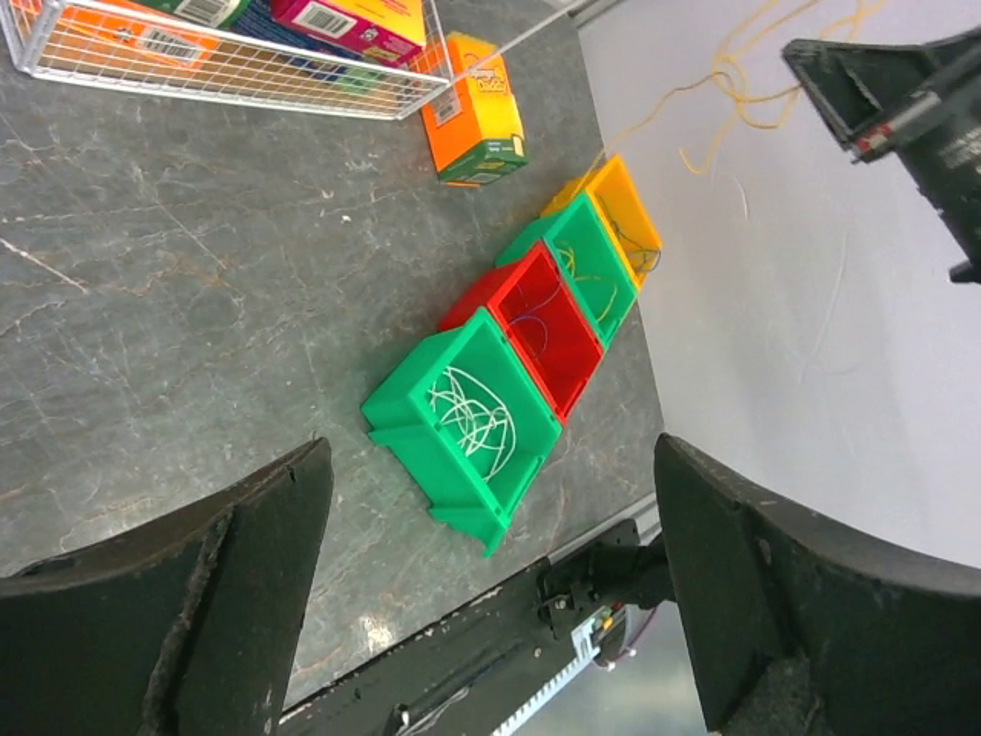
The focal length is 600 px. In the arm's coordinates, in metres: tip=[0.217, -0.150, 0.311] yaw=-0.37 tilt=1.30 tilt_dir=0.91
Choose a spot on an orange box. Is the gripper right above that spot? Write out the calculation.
Orange box: pixel (124, 39)
Spot straight below the gripper: (116, 513)
Offset right in the image ~ -0.056 m
Offset up in the image ~ 0.277 m
Image right, in the arm's axes = (cos(yaw), sin(yaw)) = (cos(-0.37), sin(-0.37)) = (0.932, -0.362)
Image up, in the arm's axes = (-sin(yaw), cos(yaw)) = (0.362, 0.932)
Move = offset right * image right + offset up * image up = -0.056 * (0.932, -0.362) + 0.277 * (0.362, 0.932) = (0.048, 0.278) m
Target = tip + move = (0.217, -0.150) + (0.048, 0.278) = (0.265, 0.128) m
Length of the move = sqrt(0.048**2 + 0.278**2) = 0.282 m
Lined up (within 0.02 m)? 0.282 >= 0.02, so no
